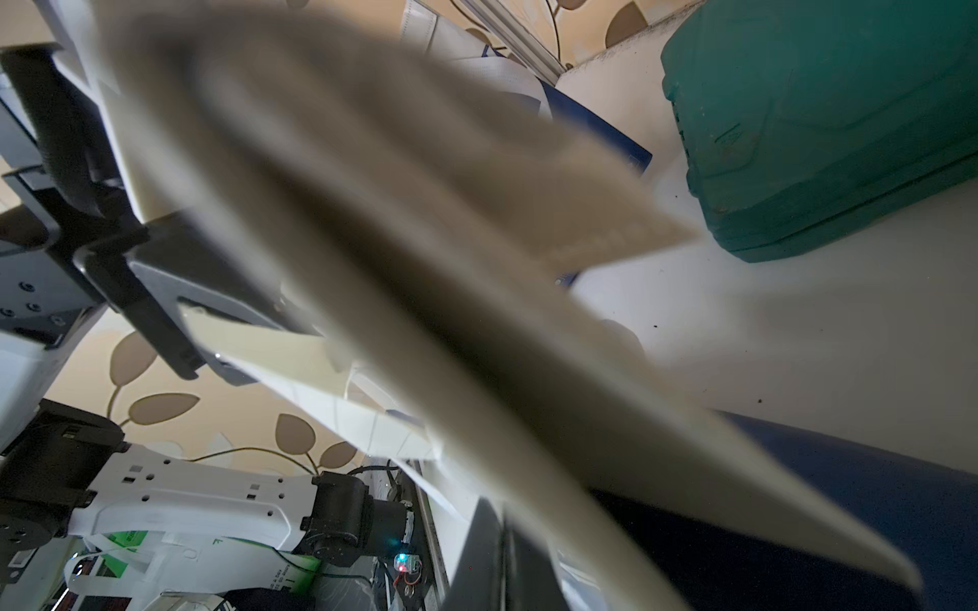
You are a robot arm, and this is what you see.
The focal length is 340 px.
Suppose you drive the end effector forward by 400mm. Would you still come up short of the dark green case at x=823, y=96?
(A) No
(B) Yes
A
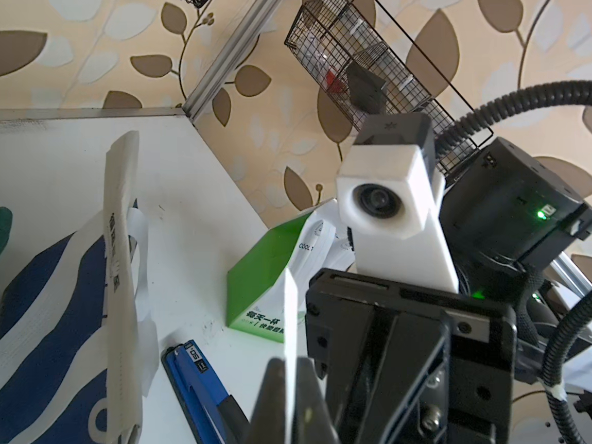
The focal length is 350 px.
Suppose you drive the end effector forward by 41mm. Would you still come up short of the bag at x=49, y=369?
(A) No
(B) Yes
B
